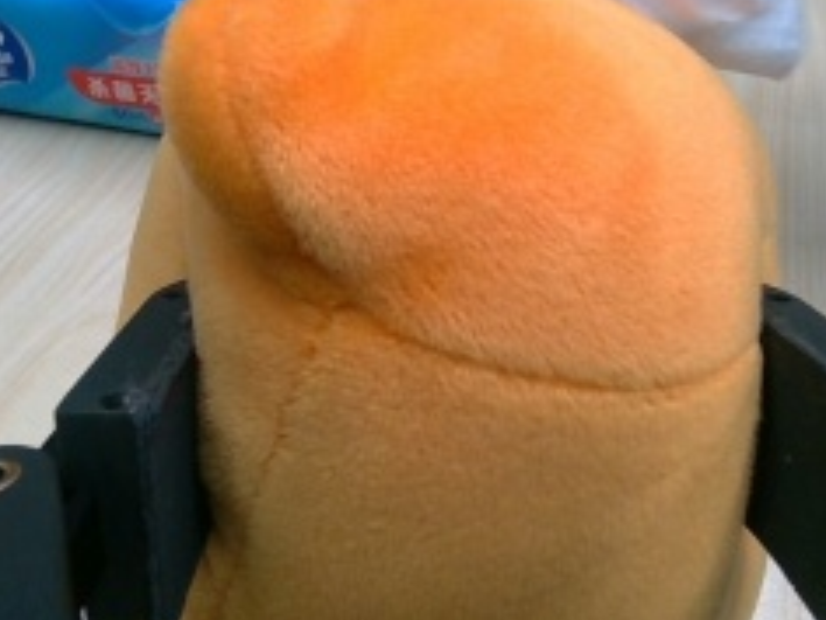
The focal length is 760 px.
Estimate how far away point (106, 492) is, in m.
0.066
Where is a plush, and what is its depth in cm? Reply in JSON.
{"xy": [456, 211], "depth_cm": 5.9}
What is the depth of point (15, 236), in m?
0.249
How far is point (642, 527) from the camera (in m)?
0.065
